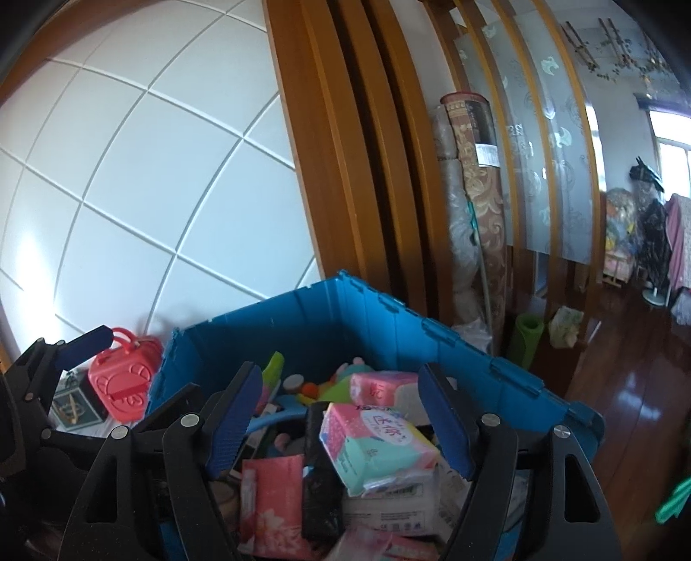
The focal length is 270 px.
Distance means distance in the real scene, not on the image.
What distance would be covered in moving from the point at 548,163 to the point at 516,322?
0.726 m

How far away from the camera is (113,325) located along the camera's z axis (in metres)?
0.666

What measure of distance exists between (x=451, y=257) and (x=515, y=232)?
42.9cm

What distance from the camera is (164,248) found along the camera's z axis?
69.3cm

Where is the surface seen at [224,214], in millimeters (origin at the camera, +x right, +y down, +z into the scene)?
(-357, -247, 744)

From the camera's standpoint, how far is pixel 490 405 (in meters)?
0.231

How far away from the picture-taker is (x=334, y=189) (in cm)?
74.9

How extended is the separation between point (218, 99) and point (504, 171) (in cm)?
117.0

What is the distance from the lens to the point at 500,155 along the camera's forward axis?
35.68 inches

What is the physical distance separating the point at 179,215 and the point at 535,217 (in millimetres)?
1429

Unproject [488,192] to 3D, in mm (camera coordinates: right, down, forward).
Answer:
(593, -408, 890)

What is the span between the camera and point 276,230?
2.702 ft

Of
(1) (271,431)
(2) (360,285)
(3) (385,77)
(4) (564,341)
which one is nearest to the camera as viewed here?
(1) (271,431)

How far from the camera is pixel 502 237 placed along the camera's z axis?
0.954 m

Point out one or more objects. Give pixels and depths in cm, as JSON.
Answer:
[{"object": "red toy case", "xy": [123, 380], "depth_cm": 56.5}, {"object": "pink-and-mint tissue pack", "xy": [380, 445], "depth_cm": 16.8}, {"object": "black bag", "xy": [322, 496], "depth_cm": 17.8}]

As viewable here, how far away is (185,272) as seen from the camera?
0.740 metres

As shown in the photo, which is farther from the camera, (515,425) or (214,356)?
(214,356)
